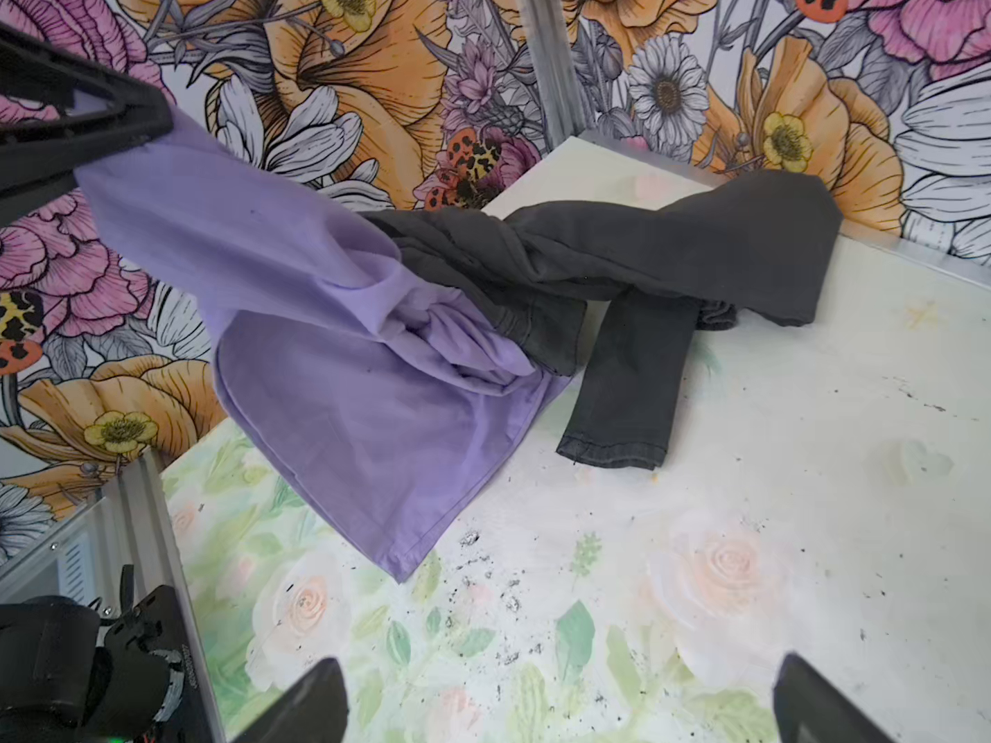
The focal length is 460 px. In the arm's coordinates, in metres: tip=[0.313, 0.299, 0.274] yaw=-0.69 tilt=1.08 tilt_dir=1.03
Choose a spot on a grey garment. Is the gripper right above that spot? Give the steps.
Grey garment: pixel (735, 246)
Where the gripper would land: (660, 728)
Offset right in the image ≈ 0.114 m
Offset up in the image ≈ 0.327 m
Image right, in the arm's axes = (cos(yaw), sin(yaw)) = (cos(-0.69), sin(-0.69)) = (0.771, -0.637)
Image up, in the arm's axes = (-sin(yaw), cos(yaw)) = (0.637, 0.771)
Move = offset right × image right + offset up × image up = 0.114 × (0.771, -0.637) + 0.327 × (0.637, 0.771) = (0.296, 0.179) m
Target = tip + move = (0.313, 0.299) + (0.296, 0.179) = (0.609, 0.478) m
Distance to move = √(0.296² + 0.179²) = 0.346 m
Lined up (within 0.02 m)? 0.346 ≥ 0.02, so no
